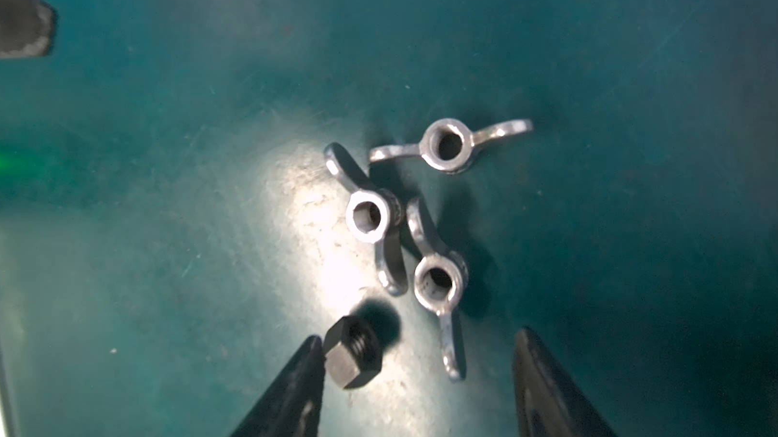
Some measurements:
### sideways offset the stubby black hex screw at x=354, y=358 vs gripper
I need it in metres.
Roughly 0.018 m left.

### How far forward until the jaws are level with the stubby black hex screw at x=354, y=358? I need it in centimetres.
Approx. 1.2 cm.

